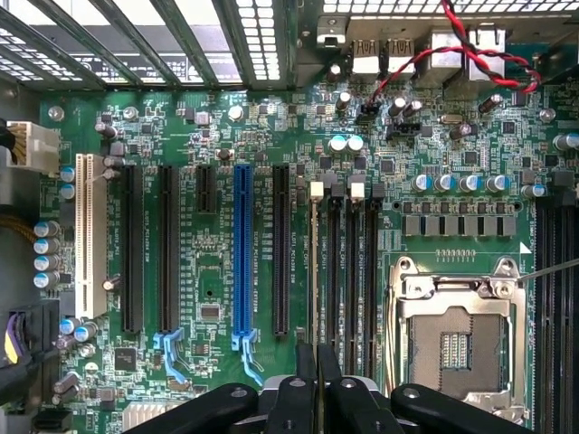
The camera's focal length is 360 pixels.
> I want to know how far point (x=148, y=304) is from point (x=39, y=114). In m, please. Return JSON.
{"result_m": 0.124}
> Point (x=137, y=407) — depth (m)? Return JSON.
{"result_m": 0.195}
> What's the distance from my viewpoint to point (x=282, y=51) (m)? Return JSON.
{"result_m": 0.154}
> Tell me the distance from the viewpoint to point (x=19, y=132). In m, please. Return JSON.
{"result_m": 0.173}
